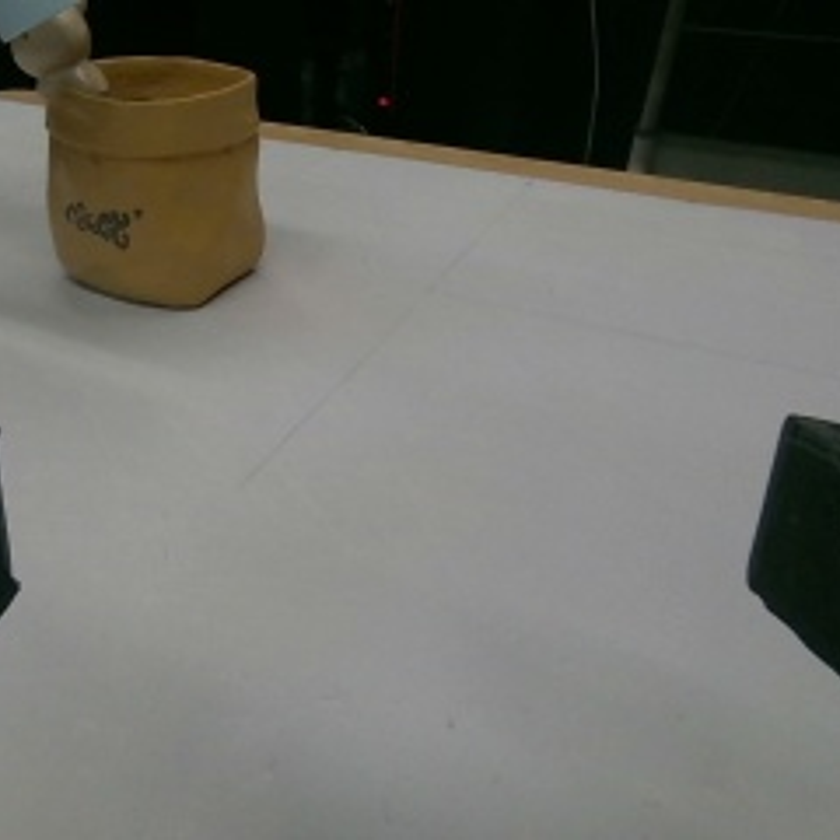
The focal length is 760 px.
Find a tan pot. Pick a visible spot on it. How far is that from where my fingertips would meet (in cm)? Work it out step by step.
Where the fingertips would meet: at (373, 463), depth ≈ 11.2 cm
Tan pot: at (152, 159), depth ≈ 26.0 cm
Ahead = object depth - fingertip depth = 26.0 - 11.2 = 14.8 cm
Right of the fingertips ≈ -6.4 cm
Down from the fingertips ≈ -9.5 cm
Straight-line distance = sqrt(ahead^2 + right^2 + down^2) = sqrt(14.8^2 + (-6.4)^2 + (-9.5)^2) = 18.7 cm
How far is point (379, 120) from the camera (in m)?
1.911
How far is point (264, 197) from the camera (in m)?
0.397
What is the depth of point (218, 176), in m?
0.272
